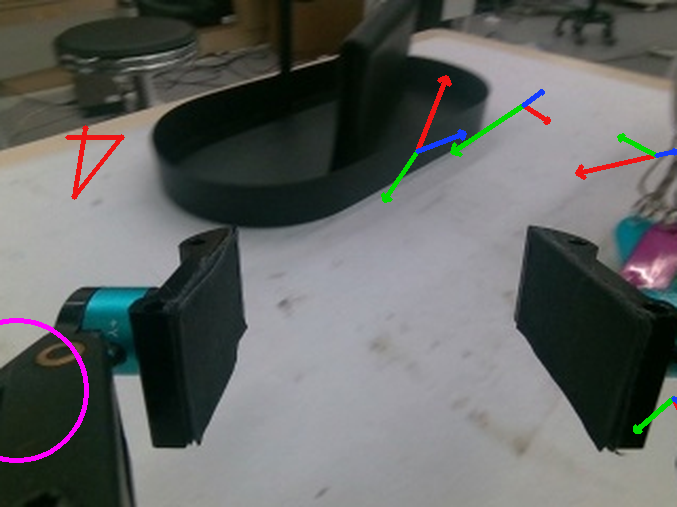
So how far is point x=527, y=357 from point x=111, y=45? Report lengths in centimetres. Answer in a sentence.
The actual distance between point x=527, y=357 and point x=111, y=45 is close to 108.0 centimetres.
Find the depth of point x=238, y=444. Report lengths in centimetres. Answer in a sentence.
Point x=238, y=444 has a depth from the camera of 17.0 centimetres.
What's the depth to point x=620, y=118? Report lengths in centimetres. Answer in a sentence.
Seen from the camera, point x=620, y=118 lies at a depth of 41.5 centimetres.
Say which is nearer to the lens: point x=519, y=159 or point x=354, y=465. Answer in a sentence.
Of point x=519, y=159 and point x=354, y=465, nearest the camera position is point x=354, y=465.
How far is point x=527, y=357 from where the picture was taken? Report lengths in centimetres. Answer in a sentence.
From the lens, point x=527, y=357 is about 20.4 centimetres away.
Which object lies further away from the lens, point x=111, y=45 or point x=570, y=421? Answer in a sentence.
From the camera's viewpoint, the farther of point x=111, y=45 and point x=570, y=421 is point x=111, y=45.
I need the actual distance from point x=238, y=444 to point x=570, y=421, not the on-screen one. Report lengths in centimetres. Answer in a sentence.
distance from point x=238, y=444 to point x=570, y=421 is roughly 12.9 centimetres
